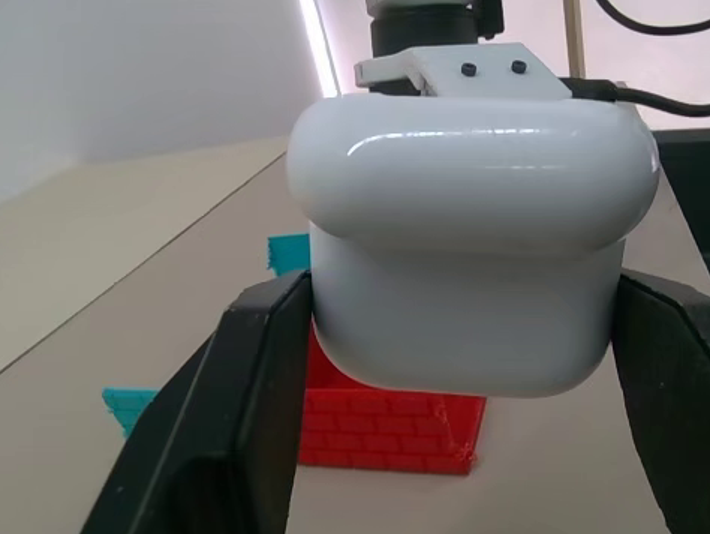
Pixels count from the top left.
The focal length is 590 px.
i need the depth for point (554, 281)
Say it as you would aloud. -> Nine centimetres.
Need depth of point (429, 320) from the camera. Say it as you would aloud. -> Nine centimetres.
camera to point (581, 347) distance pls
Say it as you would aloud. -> Nine centimetres.
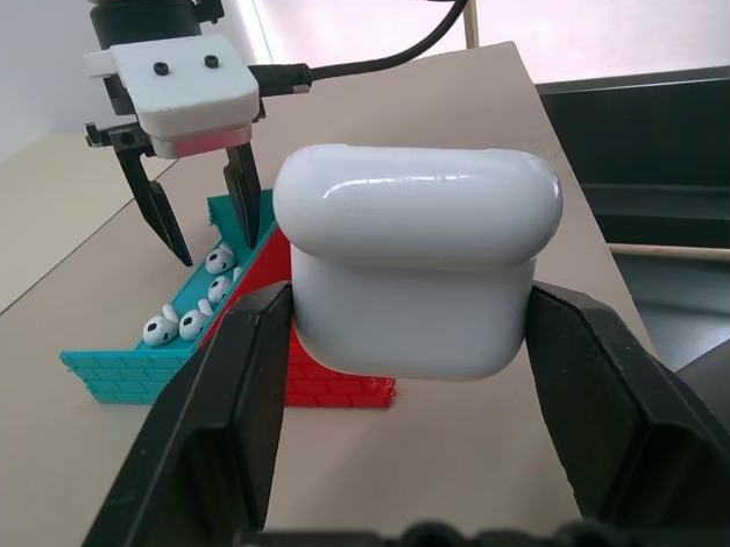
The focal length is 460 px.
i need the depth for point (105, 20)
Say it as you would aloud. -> Nineteen centimetres.
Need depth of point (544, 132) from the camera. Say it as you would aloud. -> Thirty-five centimetres.
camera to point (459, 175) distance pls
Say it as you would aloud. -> Eight centimetres.
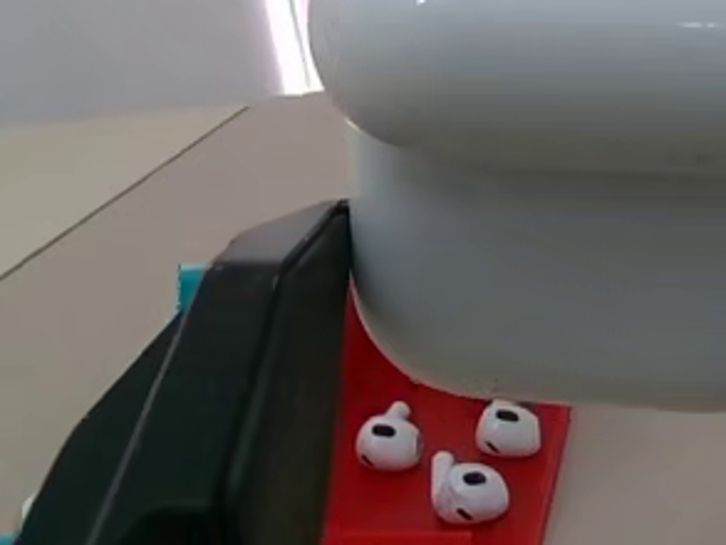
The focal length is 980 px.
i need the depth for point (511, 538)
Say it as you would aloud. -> Twenty-three centimetres.
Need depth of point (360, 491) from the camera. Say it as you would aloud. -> Twenty-seven centimetres.
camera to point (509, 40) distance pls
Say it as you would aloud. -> Eight centimetres.
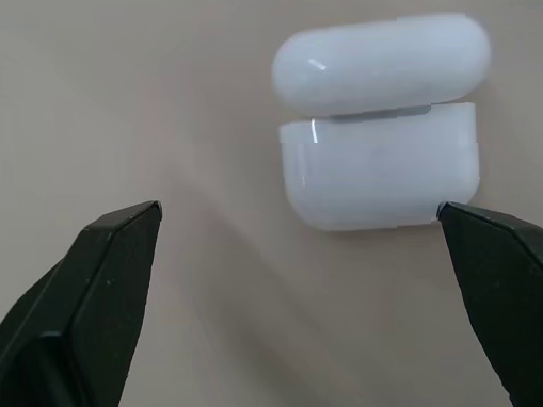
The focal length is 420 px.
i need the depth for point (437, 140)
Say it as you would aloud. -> Ten centimetres.
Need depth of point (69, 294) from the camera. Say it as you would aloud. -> Six centimetres.
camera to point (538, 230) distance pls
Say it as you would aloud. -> Eight centimetres.
